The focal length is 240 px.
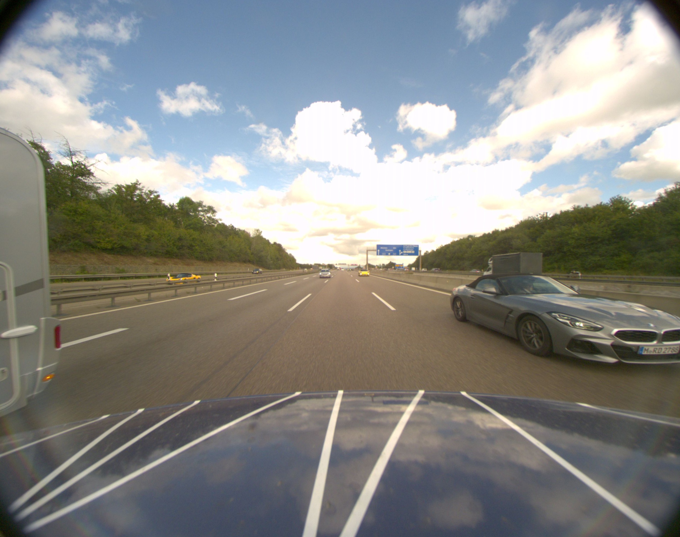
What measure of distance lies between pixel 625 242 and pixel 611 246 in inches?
82.5

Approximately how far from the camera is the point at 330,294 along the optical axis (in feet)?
48.6

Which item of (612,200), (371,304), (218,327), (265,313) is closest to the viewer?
(218,327)

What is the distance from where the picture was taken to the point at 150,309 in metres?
10.7

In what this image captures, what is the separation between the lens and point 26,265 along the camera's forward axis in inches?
82.9

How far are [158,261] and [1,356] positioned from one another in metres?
44.6

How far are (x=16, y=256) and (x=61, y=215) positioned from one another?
0.61m

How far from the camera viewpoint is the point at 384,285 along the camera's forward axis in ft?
74.4

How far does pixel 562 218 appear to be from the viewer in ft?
220

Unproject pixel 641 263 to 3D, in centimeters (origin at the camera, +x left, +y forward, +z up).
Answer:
(-5010, 3987, 132)

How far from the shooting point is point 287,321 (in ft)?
25.0

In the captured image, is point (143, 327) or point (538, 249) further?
point (538, 249)

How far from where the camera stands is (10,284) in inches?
79.3

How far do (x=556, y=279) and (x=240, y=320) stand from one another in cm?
2933

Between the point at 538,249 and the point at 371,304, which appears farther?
the point at 538,249

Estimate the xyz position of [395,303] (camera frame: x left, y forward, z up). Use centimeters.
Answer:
(-259, 1133, -153)

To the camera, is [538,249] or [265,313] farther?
[538,249]

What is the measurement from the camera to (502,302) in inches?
238

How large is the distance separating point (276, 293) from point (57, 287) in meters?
14.4

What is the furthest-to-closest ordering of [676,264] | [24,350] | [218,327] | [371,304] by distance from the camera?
[676,264] → [371,304] → [218,327] → [24,350]

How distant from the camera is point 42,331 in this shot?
2.19 meters

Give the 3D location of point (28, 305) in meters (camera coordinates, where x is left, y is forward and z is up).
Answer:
(2.75, 2.10, -0.30)

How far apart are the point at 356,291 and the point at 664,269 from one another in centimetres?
5138
